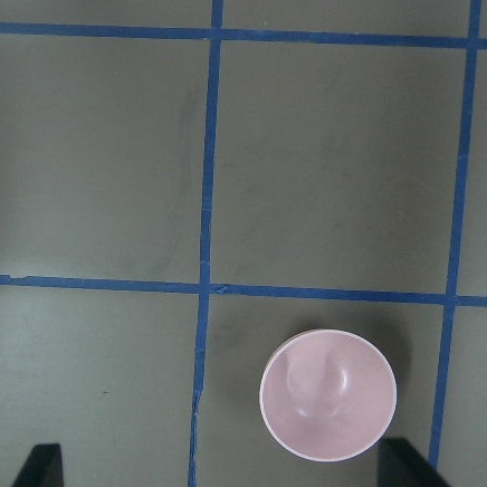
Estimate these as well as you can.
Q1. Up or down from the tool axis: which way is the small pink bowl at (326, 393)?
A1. down

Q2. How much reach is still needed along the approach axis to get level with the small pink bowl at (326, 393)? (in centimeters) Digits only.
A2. 34.2

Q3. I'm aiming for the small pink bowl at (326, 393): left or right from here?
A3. right

